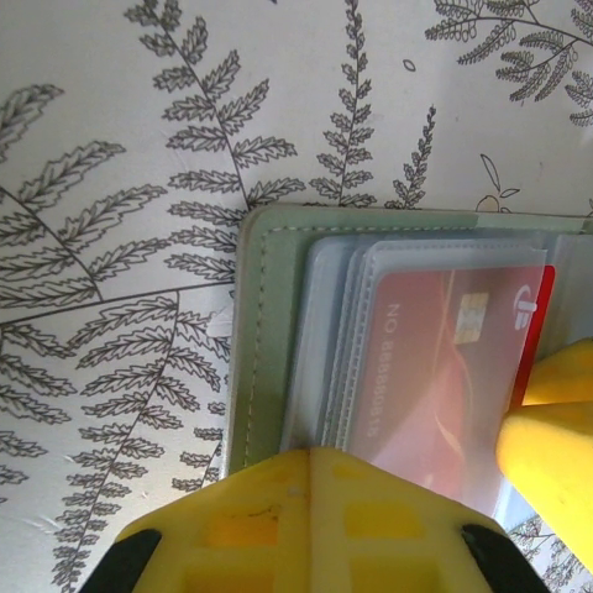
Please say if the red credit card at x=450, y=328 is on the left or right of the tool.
Pretty sure it's right.
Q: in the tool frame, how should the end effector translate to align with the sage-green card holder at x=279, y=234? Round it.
Jog 0 in left and 2 in up.
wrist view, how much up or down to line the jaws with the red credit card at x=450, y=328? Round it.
Just 1 in up.
